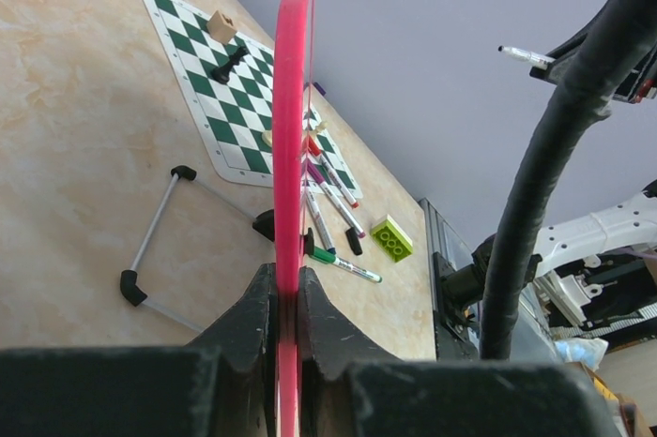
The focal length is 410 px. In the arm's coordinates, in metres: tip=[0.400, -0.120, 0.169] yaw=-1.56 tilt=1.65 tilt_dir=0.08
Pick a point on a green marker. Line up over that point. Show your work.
Green marker: pixel (322, 255)
Spot straight below the gripper: (113, 407)
Gap right in the picture ≈ 0.183 m
Gap up in the picture ≈ 0.223 m
Picture right, in the arm's axes = (cos(yaw), sin(yaw)) = (cos(-1.56), sin(-1.56)) = (0.011, -1.000)
Picture up, in the arm's axes = (-sin(yaw), cos(yaw)) = (1.000, 0.011)
Move = gap right * picture right + gap up * picture up = 0.183 * (0.011, -1.000) + 0.223 * (1.000, 0.011) = (0.225, -0.181) m
New position = tip + move = (0.400, -0.120) + (0.225, -0.181) = (0.625, -0.301) m
Length of the move = sqrt(0.225^2 + (-0.181)^2) = 0.289 m
Lined up already (within 0.02 m)? 0.289 >= 0.02, so no
